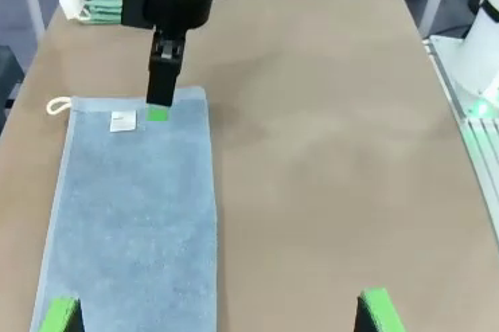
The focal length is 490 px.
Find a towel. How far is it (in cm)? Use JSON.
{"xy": [132, 231], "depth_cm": 49.9}
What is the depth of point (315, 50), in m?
0.692
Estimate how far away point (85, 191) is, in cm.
52.8
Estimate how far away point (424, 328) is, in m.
0.437
